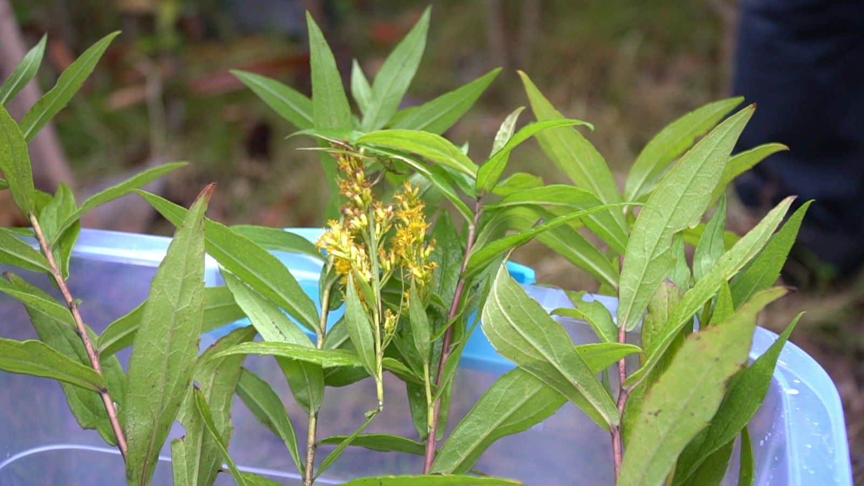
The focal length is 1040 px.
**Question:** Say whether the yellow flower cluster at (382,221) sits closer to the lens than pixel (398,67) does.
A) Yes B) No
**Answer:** A

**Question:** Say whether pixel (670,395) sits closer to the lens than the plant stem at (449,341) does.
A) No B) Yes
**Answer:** B

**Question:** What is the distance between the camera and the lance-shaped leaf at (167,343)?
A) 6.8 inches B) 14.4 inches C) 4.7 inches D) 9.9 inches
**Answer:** B

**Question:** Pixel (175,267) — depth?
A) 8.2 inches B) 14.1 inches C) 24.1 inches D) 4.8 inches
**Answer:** B

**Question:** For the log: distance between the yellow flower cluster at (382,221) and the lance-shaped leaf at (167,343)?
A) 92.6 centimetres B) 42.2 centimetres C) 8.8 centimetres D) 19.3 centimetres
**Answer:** C

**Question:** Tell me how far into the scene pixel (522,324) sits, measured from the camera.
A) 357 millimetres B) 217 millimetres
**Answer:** A

